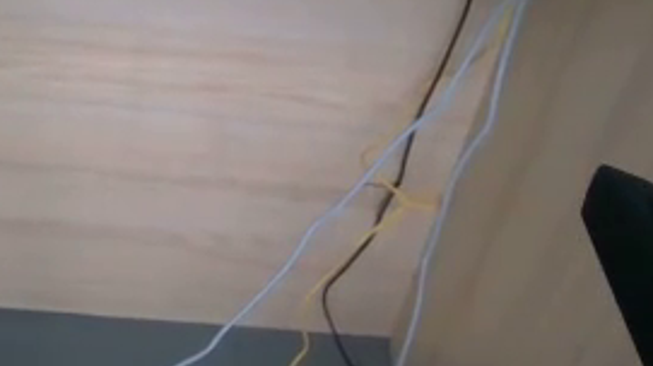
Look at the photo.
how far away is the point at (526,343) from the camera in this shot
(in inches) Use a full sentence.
The point at (526,343) sits 33.1 inches from the camera.
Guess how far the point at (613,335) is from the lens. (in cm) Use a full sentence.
Seen from the camera, the point at (613,335) lies at a depth of 68.5 centimetres.
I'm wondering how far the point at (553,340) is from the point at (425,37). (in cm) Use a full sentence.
From the point at (425,37) to the point at (553,340) it is 37.0 centimetres.
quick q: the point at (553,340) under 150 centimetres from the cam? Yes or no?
Yes
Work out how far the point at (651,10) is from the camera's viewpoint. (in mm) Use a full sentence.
Seen from the camera, the point at (651,10) lies at a depth of 674 millimetres.
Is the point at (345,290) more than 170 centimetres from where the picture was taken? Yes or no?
No
